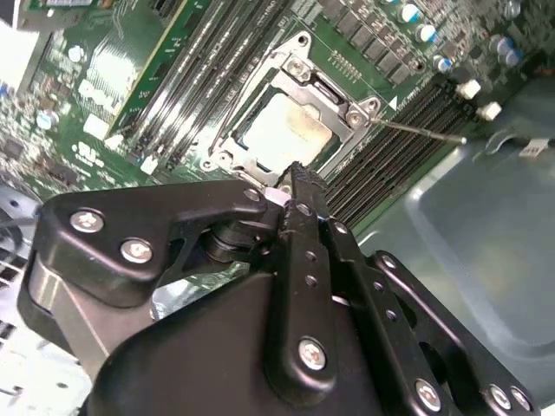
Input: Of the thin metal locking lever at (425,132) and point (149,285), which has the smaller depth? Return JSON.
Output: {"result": "point (149,285)"}
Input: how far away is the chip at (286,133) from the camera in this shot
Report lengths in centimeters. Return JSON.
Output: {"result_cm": 20.6}
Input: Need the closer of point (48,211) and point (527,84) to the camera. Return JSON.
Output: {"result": "point (48,211)"}
